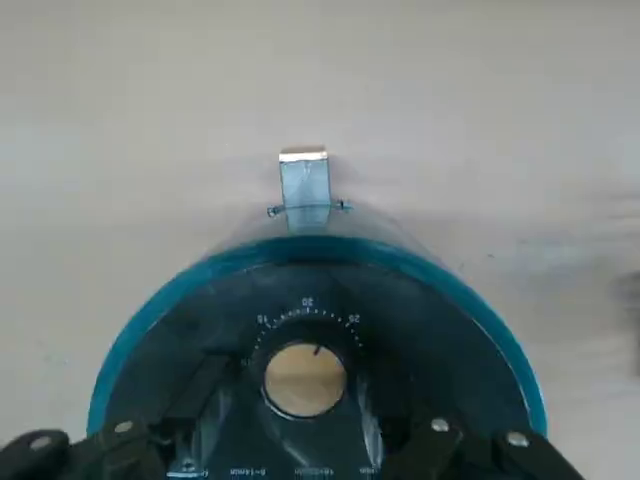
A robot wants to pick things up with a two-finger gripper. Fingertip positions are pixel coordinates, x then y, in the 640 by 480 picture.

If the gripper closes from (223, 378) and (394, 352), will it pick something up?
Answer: Yes

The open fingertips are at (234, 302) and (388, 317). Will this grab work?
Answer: No

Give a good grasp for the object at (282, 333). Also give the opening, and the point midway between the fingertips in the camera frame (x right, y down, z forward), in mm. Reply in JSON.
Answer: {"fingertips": [[230, 352], [381, 369]], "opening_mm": 63, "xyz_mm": [-7, 49, 160]}

